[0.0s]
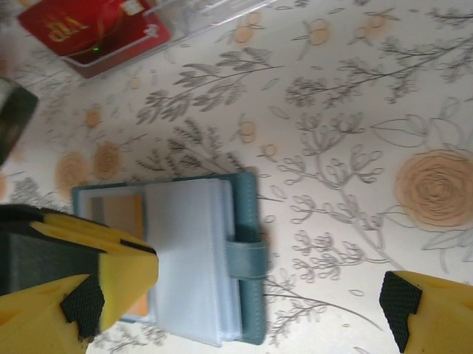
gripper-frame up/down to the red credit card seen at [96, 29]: 3.2 inches up.
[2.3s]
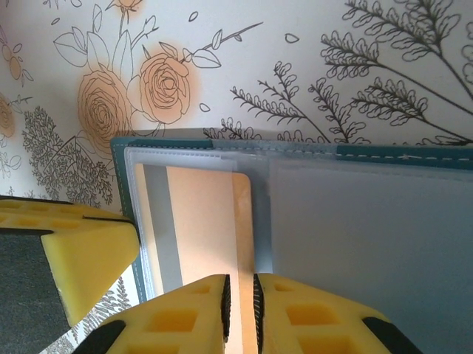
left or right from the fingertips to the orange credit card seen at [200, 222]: Left.
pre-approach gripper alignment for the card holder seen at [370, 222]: 1.1 inches right and 1.4 inches up.
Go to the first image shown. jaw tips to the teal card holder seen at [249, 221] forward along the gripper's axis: 3.0 inches.
